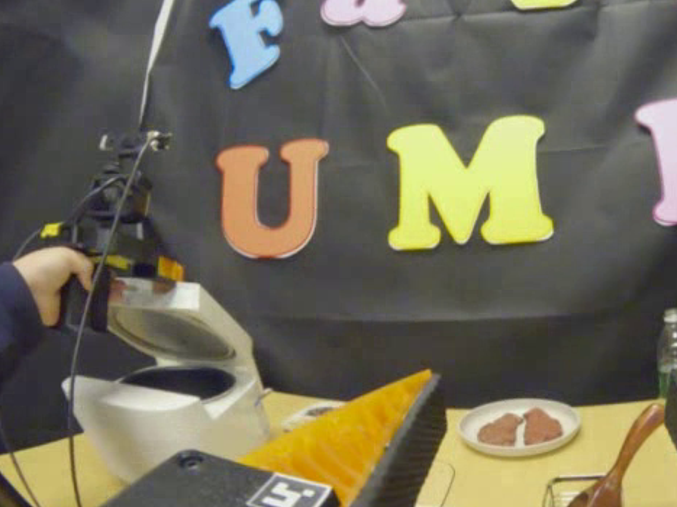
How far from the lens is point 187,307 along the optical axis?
560 millimetres

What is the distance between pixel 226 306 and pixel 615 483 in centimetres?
96.7

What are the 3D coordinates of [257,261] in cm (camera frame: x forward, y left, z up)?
(112.9, 20.3, -2.6)

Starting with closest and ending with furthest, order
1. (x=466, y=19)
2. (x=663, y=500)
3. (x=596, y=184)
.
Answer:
(x=663, y=500) → (x=596, y=184) → (x=466, y=19)

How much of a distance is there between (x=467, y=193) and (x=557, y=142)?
0.746 feet

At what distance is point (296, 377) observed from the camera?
1.10 meters

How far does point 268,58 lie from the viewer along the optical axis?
3.701ft

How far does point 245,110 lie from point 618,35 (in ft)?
3.06

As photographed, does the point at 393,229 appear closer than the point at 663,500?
No

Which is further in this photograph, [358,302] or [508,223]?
[358,302]

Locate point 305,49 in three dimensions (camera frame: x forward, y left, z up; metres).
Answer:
(1.090, 0.126, 0.560)

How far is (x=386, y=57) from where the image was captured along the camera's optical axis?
39.69 inches

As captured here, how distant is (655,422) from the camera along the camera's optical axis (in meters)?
0.34

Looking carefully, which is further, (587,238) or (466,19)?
(466,19)

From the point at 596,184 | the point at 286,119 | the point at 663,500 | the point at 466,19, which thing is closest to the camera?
the point at 663,500

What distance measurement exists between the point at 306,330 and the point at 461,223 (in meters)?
0.46

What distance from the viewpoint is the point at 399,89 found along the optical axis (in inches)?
39.35

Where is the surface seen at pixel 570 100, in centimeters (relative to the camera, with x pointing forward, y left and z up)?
(84.7, -47.5, 37.1)

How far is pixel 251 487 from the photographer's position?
90 millimetres

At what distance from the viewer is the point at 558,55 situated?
2.783 feet

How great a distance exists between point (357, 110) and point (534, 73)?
0.42 meters

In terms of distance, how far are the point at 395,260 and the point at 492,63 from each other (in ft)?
1.77

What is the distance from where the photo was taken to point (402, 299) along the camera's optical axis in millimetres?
1001
